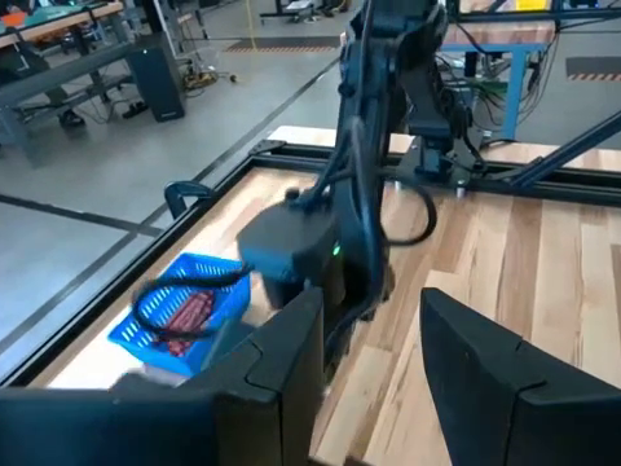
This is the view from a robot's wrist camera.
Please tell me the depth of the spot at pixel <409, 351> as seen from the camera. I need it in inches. Around 18.3 in.
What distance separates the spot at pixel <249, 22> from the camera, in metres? Around 5.903 m.
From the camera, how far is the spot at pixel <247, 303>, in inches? Around 22.0 in.
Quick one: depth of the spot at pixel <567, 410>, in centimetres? Around 4.7 cm.
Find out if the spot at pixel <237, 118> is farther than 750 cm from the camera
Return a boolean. False
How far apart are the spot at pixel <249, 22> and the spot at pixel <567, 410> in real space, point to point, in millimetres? Around 6616 mm.
